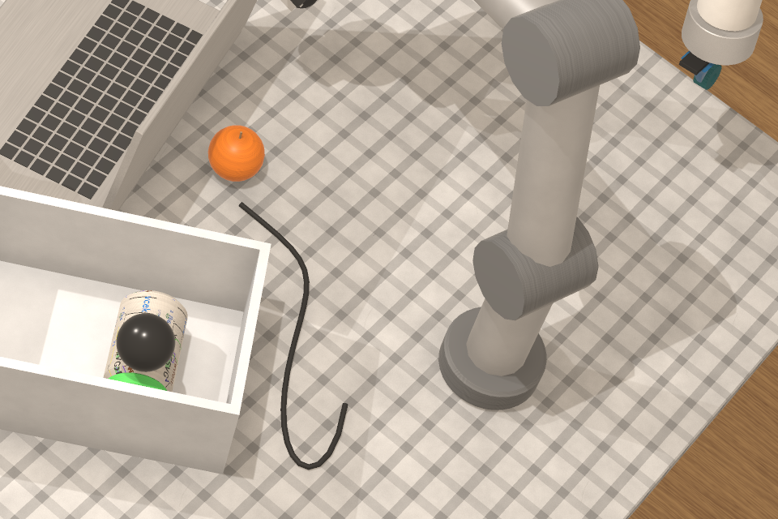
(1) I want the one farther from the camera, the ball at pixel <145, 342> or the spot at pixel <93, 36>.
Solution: The spot at pixel <93, 36>, by depth.
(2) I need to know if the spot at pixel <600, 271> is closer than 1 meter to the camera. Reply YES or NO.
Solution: NO.
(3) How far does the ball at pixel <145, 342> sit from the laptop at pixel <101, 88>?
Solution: About 0.40 meters, straight-line.
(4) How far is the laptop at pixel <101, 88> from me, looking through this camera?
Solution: The laptop at pixel <101, 88> sits about 2.35 meters away.
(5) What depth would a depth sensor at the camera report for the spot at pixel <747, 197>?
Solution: I'd say 2.46 meters.
